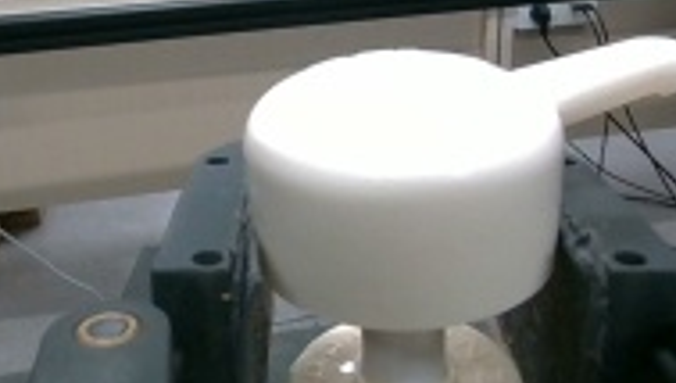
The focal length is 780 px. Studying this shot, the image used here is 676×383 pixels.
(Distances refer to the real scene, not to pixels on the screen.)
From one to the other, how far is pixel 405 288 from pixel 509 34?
1.52 metres

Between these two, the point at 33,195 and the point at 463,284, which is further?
the point at 33,195

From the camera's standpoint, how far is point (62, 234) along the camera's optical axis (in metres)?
2.13

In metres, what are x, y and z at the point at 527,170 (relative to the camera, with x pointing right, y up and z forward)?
(0.019, 0.002, 0.079)

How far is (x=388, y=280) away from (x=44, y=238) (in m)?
2.19

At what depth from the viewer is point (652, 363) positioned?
8.2cm

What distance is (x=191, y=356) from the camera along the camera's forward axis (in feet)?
0.27

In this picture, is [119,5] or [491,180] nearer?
[491,180]

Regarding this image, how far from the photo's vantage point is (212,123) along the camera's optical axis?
151.8 cm

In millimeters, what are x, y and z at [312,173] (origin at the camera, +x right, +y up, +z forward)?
(-3, 2, 77)

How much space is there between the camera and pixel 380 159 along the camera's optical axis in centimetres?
7.6

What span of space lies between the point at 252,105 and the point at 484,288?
57.58 inches

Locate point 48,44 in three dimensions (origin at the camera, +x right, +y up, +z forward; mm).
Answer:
(-340, 172, 892)

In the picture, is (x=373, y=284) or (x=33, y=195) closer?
(x=373, y=284)

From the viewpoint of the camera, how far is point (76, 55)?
1411 millimetres

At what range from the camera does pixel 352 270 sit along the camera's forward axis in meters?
0.08

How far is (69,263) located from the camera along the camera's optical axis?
198.2cm

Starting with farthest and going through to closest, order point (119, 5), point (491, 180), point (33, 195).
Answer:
point (33, 195) → point (119, 5) → point (491, 180)

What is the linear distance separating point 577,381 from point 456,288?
0.060 feet

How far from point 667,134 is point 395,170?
2.00 metres

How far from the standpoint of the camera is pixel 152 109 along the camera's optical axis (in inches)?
58.31

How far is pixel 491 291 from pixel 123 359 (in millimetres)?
37

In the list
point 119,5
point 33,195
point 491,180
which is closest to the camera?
point 491,180
